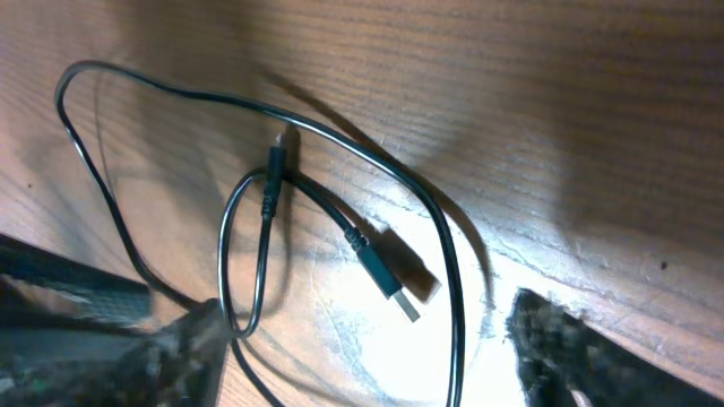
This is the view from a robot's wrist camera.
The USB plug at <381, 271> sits 0.047 metres from the gripper's fingertips.
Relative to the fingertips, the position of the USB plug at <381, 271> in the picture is higher.
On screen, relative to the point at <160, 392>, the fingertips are higher.
